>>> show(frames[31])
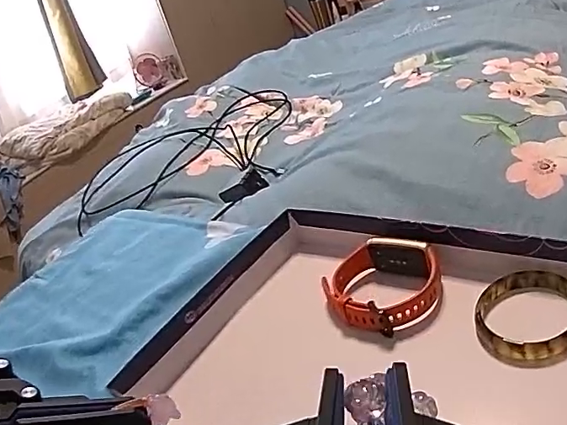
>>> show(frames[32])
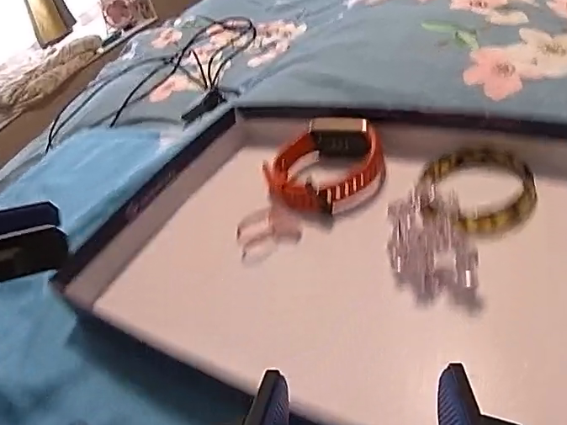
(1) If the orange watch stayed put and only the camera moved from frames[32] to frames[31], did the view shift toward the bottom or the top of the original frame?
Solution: the top
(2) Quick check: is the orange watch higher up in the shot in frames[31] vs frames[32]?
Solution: no
